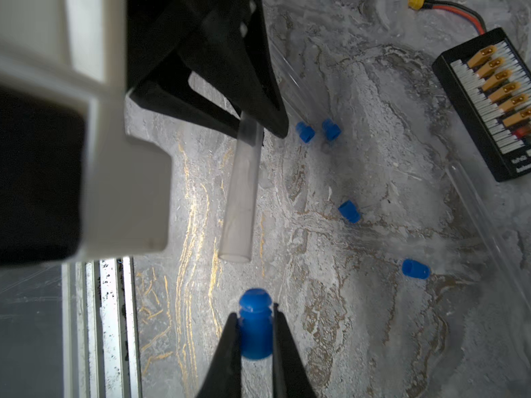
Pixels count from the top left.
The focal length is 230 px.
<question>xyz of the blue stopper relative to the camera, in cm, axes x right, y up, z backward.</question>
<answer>(-0.2, -4.6, -8.4)</answer>
